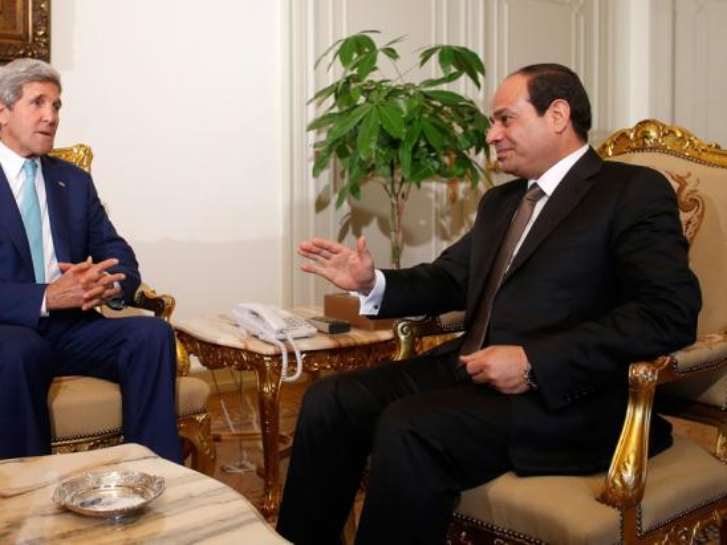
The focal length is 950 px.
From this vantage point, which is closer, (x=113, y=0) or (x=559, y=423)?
(x=559, y=423)

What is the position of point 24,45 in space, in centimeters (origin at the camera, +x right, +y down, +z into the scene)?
(-132, -88, 363)

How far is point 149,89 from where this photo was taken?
13.3ft

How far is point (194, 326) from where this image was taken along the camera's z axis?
3.09 meters

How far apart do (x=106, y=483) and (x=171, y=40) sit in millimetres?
2834

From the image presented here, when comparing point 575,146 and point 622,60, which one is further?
point 622,60

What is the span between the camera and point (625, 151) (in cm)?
262

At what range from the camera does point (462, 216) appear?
209 inches

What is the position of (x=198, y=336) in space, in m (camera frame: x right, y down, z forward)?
(-0.52, 0.20, 2.98)

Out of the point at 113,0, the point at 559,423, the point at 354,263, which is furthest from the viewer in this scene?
the point at 113,0

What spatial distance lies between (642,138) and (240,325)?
135cm

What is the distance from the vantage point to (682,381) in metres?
2.29

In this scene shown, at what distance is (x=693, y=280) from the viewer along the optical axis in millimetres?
2040

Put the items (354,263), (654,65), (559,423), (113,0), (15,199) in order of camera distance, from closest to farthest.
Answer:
(559,423)
(354,263)
(15,199)
(113,0)
(654,65)

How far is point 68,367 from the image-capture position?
8.92 feet

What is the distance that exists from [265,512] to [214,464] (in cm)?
29

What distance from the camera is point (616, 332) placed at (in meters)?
1.98

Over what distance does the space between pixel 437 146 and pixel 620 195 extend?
160 centimetres

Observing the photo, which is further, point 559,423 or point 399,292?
point 399,292

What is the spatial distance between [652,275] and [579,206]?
261mm

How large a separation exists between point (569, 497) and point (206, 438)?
126 cm

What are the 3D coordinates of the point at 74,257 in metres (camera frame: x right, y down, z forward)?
(-0.92, -0.05, 2.96)

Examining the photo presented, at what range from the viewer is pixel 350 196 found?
15.5 feet
